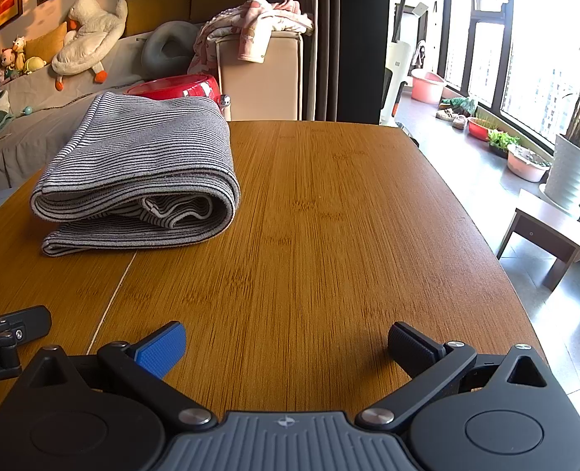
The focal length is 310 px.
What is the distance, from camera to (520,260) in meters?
1.015

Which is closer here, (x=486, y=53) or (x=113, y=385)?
(x=113, y=385)

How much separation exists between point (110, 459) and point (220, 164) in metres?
0.189

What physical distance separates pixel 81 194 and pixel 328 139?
290 millimetres

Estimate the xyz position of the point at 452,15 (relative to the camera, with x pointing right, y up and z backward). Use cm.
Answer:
(193.2, 264.6, -262.4)

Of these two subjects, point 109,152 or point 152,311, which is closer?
point 152,311

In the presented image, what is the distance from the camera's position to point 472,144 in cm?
200.6

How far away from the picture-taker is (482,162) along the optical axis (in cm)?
173.4

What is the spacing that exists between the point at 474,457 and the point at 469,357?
4.1cm

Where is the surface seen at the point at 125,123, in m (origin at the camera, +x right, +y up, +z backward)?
(-0.155, 0.108, -0.253)

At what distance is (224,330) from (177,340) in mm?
35

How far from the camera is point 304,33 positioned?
0.876 metres

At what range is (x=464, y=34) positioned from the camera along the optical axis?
251.2cm

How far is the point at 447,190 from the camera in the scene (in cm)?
28.4

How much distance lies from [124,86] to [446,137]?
7.073 feet

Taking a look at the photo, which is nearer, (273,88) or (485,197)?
(273,88)

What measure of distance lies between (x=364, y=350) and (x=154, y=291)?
0.420 feet

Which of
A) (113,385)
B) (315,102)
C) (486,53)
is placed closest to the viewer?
(113,385)

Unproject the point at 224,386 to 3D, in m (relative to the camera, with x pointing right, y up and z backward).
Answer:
(-0.031, -0.071, -0.132)

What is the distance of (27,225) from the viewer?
238 mm

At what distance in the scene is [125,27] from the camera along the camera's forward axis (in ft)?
4.053

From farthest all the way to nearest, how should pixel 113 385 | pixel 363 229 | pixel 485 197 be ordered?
pixel 485 197
pixel 363 229
pixel 113 385

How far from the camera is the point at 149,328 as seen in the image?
0.512 feet
